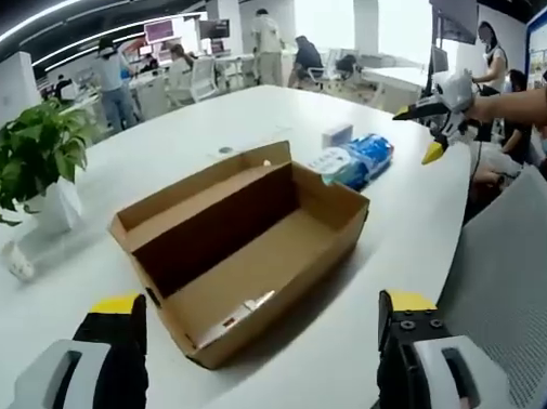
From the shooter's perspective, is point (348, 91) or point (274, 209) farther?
point (348, 91)

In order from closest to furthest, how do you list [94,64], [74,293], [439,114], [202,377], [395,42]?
1. [202,377]
2. [74,293]
3. [439,114]
4. [94,64]
5. [395,42]

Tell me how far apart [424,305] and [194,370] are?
259 millimetres

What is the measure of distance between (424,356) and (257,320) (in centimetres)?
18.5

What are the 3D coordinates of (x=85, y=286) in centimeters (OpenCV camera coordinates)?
(-32.8, 15.0, 28.4)

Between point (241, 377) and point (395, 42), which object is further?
point (395, 42)

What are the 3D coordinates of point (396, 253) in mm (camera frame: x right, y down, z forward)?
(205, 82, 335)

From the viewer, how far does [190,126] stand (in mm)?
787

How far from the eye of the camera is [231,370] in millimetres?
217

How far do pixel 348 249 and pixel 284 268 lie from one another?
99mm

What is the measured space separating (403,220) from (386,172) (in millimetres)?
163

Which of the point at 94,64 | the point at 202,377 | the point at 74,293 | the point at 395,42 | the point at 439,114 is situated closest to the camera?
the point at 202,377

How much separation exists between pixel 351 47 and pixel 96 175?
18.016 ft

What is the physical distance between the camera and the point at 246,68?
3.668 meters

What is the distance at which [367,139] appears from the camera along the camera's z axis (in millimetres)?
517

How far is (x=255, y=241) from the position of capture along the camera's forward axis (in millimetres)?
369

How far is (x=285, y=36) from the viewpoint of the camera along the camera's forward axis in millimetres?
4861

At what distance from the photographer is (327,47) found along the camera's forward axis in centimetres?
441.5

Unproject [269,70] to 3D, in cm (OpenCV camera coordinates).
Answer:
(-4.1, -217.2, 329.5)

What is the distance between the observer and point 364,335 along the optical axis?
24.3cm

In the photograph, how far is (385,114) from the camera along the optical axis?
2.769 feet

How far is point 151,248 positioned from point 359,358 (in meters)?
0.295

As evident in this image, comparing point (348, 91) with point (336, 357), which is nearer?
point (336, 357)
